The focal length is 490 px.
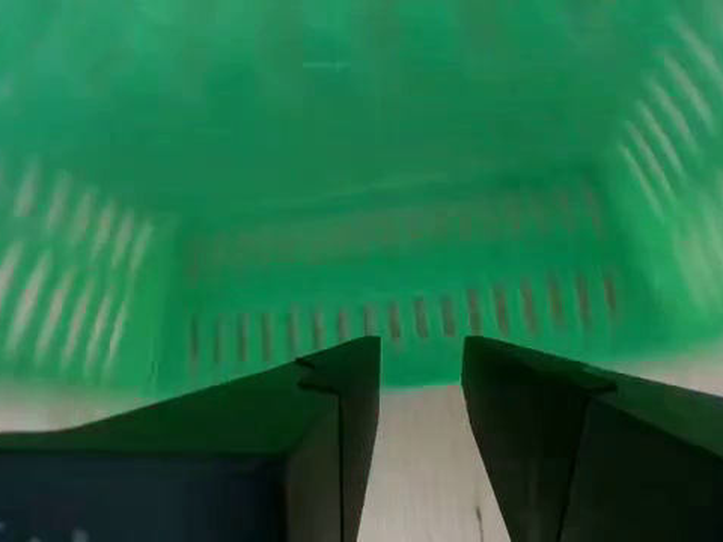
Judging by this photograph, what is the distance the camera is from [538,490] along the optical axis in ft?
0.232

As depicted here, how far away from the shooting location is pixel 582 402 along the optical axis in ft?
0.195

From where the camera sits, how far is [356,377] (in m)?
0.072

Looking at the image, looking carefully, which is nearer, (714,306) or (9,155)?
(714,306)

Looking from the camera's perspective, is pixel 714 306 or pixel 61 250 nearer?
pixel 714 306

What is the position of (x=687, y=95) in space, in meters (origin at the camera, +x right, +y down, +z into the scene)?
(0.087, -0.047, 0.126)

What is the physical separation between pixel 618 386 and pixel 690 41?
0.364 feet

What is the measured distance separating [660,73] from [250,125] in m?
0.116

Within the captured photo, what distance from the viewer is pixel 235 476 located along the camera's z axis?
1.39 inches

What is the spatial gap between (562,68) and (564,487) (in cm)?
11.4

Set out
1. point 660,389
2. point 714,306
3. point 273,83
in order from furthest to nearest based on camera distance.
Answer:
point 273,83, point 714,306, point 660,389

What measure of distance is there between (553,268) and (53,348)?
15.1 cm

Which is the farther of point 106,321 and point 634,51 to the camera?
point 106,321

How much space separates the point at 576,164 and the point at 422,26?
0.059 m

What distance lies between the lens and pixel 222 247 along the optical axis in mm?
151

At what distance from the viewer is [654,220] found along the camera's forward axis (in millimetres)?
132

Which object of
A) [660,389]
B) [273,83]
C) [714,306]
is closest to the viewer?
[660,389]

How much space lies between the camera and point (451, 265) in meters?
0.135

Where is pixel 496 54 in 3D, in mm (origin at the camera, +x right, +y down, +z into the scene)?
(38, -60, 134)

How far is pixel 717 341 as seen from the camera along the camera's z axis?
120 millimetres

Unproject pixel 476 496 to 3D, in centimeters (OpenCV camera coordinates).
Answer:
(2.9, 5.7, 12.1)

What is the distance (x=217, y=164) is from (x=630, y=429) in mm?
134

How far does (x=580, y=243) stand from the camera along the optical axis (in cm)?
13.3
